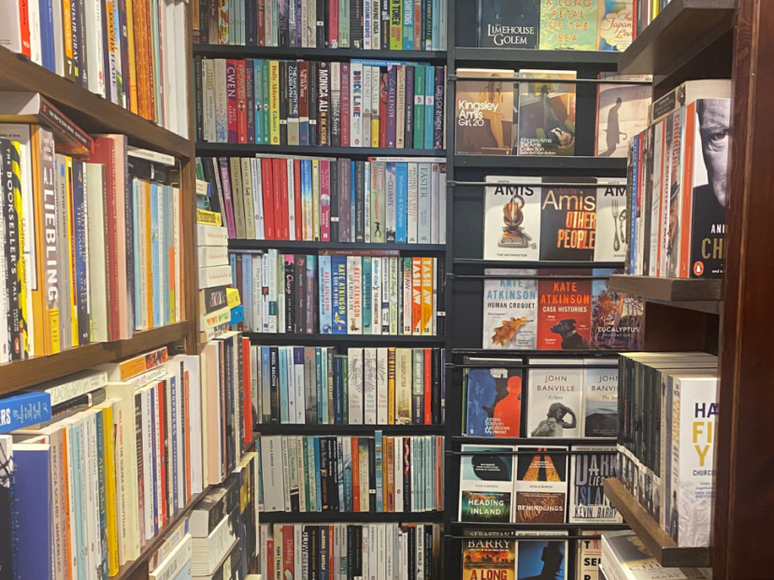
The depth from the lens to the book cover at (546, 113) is 206.7 centimetres.
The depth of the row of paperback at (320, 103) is 211.5 centimetres.
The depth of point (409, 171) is 213.6 centimetres.
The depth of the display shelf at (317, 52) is 209.0 centimetres.
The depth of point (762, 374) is 119.5 centimetres.
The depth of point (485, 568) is 210.9 centimetres.
